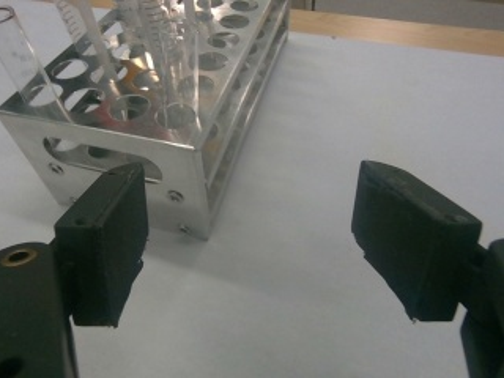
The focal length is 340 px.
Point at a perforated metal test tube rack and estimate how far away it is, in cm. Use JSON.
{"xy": [122, 122], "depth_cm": 15.2}
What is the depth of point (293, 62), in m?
0.314
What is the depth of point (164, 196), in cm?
17.3
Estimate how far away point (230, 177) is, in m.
0.227
